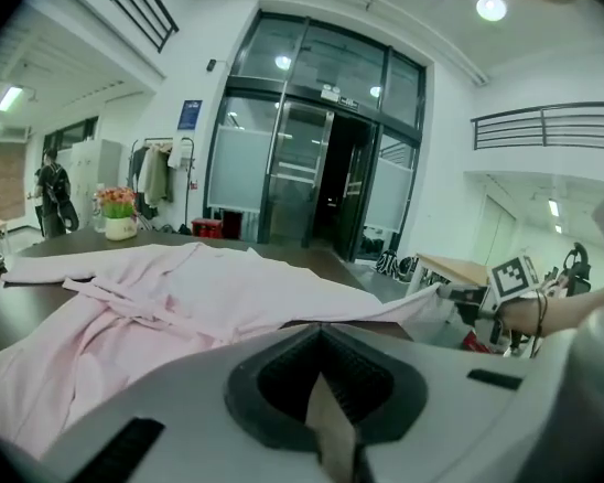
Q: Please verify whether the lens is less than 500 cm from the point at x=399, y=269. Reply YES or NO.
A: YES
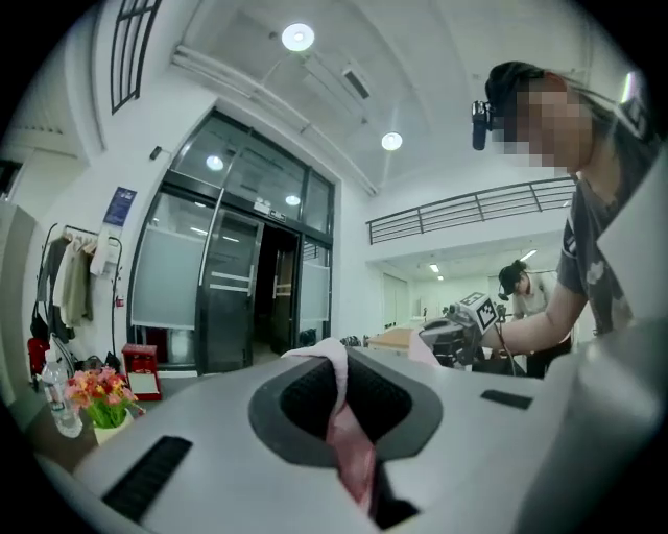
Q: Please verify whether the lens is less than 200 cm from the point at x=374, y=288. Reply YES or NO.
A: NO
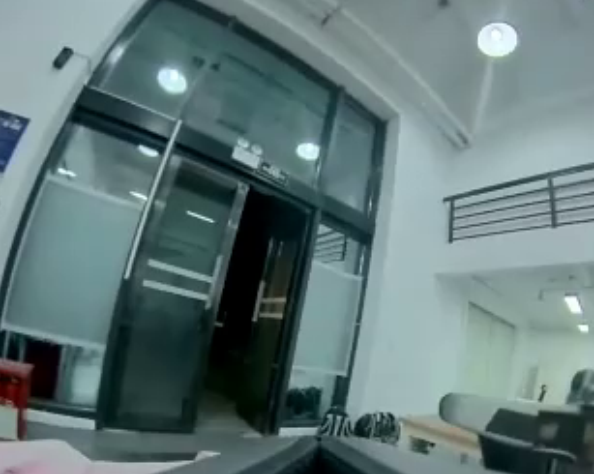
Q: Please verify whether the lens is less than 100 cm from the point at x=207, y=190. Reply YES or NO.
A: NO
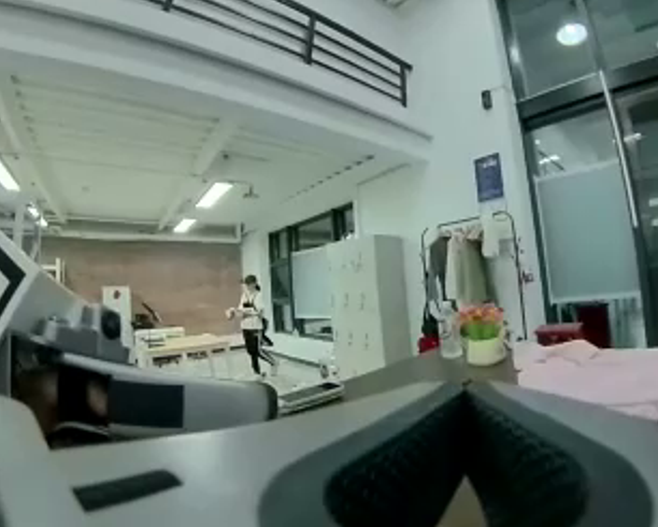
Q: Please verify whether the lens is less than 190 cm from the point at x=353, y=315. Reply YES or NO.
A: NO
